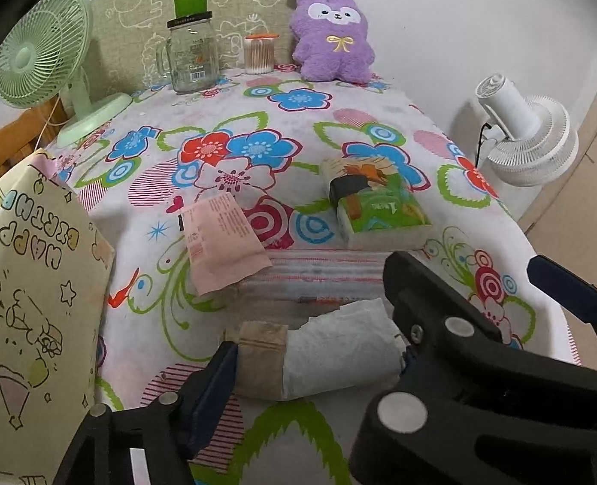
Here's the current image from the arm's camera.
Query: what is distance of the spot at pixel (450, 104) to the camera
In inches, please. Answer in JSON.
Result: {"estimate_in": 21.7}
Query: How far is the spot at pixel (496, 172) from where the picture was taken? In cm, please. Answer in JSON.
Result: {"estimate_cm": 50.3}
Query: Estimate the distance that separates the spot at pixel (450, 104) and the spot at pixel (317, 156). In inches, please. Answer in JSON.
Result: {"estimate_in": 23.3}
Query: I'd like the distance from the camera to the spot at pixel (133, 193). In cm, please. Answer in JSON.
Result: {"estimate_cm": 19.8}
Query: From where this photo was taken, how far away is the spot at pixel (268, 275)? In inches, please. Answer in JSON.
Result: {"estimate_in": 5.0}
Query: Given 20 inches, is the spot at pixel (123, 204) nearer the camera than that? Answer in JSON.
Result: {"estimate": true}
